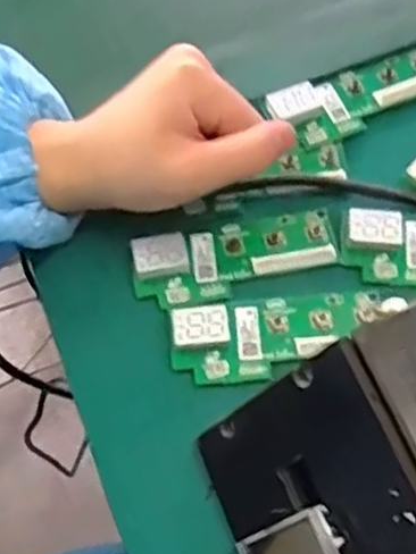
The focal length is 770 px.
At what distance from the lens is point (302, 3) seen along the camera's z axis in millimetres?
447

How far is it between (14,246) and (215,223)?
10.1 cm

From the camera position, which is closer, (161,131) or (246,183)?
(161,131)

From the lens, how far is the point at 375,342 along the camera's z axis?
0.280 m

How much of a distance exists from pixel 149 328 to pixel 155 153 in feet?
0.283

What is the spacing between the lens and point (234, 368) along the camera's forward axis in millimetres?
358

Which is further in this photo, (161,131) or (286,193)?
(286,193)

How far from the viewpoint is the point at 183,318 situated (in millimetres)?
356

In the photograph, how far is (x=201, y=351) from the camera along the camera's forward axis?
0.359 m

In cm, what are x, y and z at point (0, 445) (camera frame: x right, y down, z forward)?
(-29.1, 23.5, 109.0)

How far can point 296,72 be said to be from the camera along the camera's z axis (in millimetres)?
424

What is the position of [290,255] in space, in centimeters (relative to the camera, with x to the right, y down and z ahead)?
(4.0, -1.1, 37.8)

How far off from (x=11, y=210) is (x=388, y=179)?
19.0 centimetres

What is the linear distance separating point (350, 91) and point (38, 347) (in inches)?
18.67

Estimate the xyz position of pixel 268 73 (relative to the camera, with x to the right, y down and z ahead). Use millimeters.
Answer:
(34, -114, 424)

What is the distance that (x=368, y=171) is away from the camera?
0.399 m

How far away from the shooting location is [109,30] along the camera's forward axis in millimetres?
445

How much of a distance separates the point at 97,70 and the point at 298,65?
11.9cm

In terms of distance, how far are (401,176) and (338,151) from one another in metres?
0.035

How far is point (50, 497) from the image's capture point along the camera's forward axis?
3.090 feet
